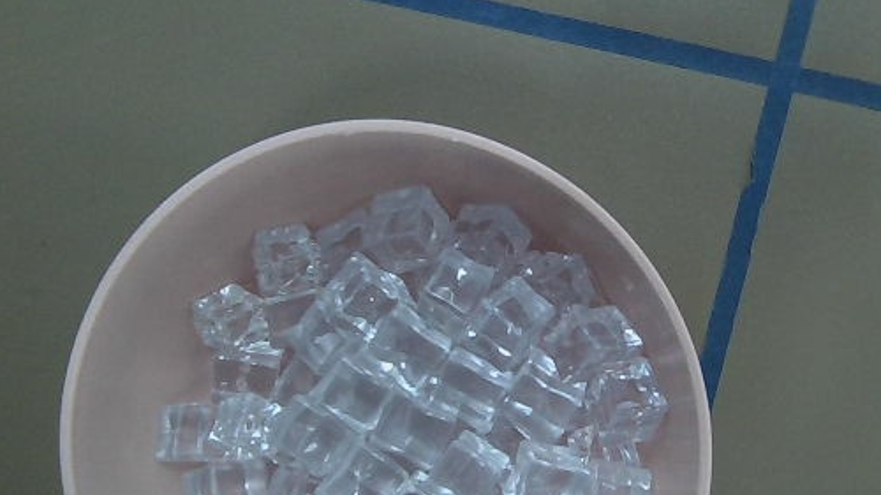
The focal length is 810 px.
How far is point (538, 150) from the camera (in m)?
0.34
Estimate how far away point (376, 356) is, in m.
0.29
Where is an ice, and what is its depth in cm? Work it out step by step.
Pixel: (288, 256)
Endpoints: (280, 226), (293, 293)
Size in pixels = sqrt((293 - 280)**2 + (293 - 226)**2) = 68 px
True size ~ 2.5 cm
Depth = focal length * true size / size in pixels = 810 * 2.5 / 68 = 29.8 cm
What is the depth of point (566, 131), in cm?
33.4
